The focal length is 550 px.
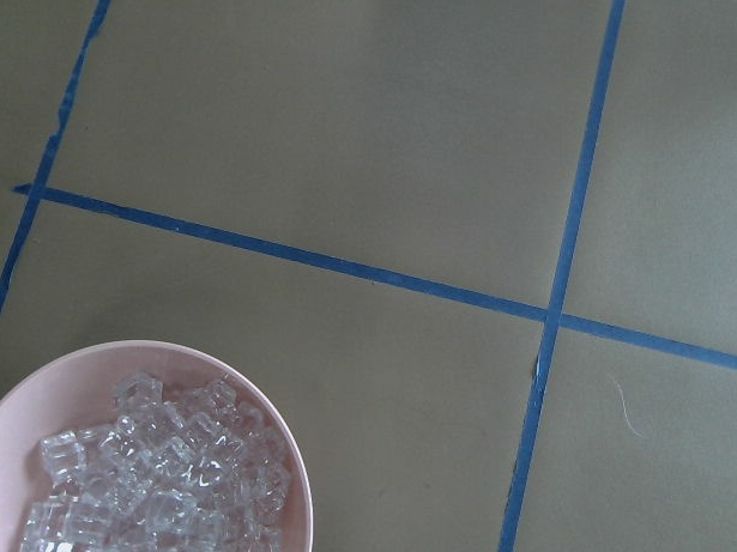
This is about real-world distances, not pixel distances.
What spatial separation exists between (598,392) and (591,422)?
0.072 feet

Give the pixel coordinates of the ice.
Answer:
(163, 484)

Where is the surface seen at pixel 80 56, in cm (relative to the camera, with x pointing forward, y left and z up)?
(43.8, 22.8, 17.4)

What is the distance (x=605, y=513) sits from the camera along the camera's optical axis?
0.390m

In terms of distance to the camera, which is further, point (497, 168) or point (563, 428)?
point (497, 168)

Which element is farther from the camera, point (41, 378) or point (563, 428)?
point (563, 428)

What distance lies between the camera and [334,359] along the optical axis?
0.405 metres

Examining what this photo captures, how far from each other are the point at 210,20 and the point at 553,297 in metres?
0.345

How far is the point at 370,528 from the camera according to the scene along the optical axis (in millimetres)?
389

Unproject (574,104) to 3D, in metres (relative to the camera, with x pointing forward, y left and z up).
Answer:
(0.432, -0.161, 0.134)

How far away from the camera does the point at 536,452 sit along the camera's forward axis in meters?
0.396

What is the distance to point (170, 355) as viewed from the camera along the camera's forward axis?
0.326 meters

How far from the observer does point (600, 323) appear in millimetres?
408

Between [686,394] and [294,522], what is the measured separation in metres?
0.290

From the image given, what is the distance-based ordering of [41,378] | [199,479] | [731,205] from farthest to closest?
[731,205] > [199,479] > [41,378]

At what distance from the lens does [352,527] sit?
1.276 feet

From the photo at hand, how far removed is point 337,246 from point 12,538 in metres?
0.280

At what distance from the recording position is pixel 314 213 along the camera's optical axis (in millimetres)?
420
